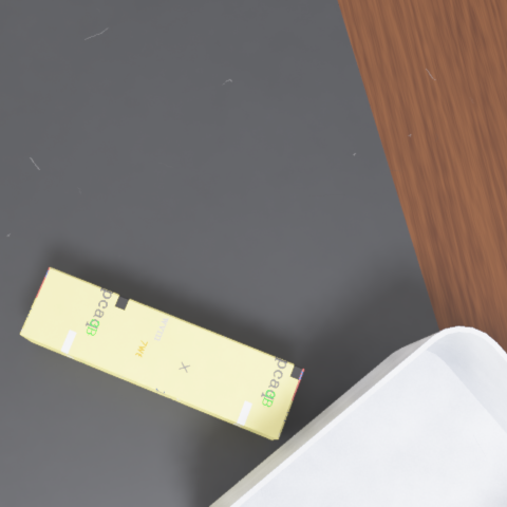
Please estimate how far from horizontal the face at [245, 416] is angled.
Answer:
1°
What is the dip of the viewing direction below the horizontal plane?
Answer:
77°
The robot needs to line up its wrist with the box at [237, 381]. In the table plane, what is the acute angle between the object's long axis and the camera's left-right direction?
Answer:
21°
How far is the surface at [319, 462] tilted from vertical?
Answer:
90°
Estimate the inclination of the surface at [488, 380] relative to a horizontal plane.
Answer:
90°
